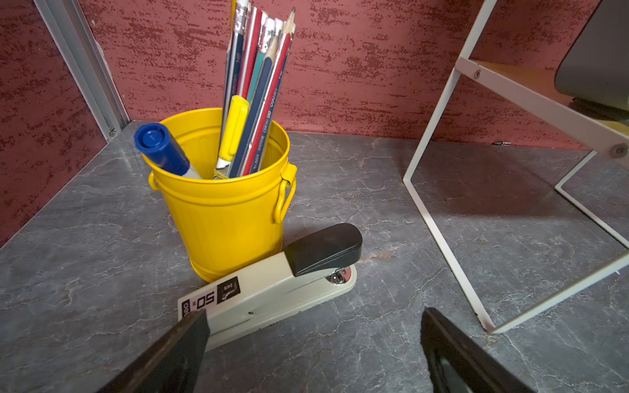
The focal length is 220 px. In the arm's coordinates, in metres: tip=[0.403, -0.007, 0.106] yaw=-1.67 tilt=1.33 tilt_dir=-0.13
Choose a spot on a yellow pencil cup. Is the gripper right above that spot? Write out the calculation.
Yellow pencil cup: at (228, 215)
Spot straight below the gripper: (295, 379)
Error right in the image ≈ -0.053 m
Error up in the image ≈ 0.061 m
Image right, in the arm's axes = (cos(yaw), sin(yaw)) = (cos(-1.67), sin(-1.67)) = (-0.099, -0.995)
Image up, in the arm's axes = (-sin(yaw), cos(yaw)) = (0.995, -0.099)
Move = error right * image right + error up * image up = -0.053 * (-0.099, -0.995) + 0.061 * (0.995, -0.099) = (0.066, 0.047) m
New position = tip + move = (0.403, -0.007) + (0.066, 0.047) = (0.469, 0.040) m
Distance to move = sqrt(0.066^2 + 0.047^2) = 0.081 m
Lined up (within 0.02 m)? 0.081 >= 0.02, so no
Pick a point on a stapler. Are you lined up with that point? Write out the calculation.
Stapler: at (306, 274)
Spot straight below the gripper: (295, 379)
Error right in the image ≈ 0.002 m
Error up in the image ≈ 0.048 m
Image right, in the arm's axes = (cos(yaw), sin(yaw)) = (cos(-1.67), sin(-1.67)) = (-0.099, -0.995)
Image up, in the arm's axes = (-sin(yaw), cos(yaw)) = (0.995, -0.099)
Move = error right * image right + error up * image up = 0.002 * (-0.099, -0.995) + 0.048 * (0.995, -0.099) = (0.048, -0.007) m
New position = tip + move = (0.403, -0.007) + (0.048, -0.007) = (0.451, -0.014) m
Distance to move = sqrt(0.048^2 + (-0.007)^2) = 0.049 m
Lined up (within 0.02 m)? 0.049 >= 0.02, so no
